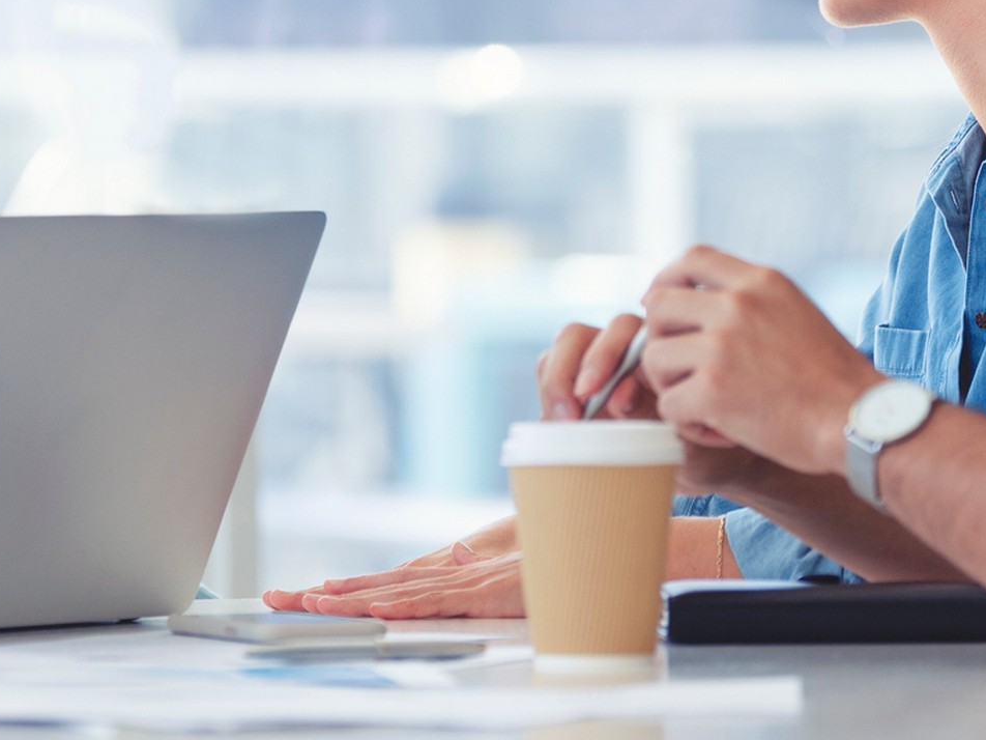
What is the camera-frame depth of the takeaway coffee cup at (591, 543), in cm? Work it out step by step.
Opposite edges: (591, 419), (591, 659)
Real size parallel to the image plane ≈ 11.4 cm
Size in pixels = 659 − 419 = 240 px
Focal length ≈ 5990 px
Distance from the camera = focal length × real size / size in pixels = 5990 × 11.4 / 240 = 284.5 cm
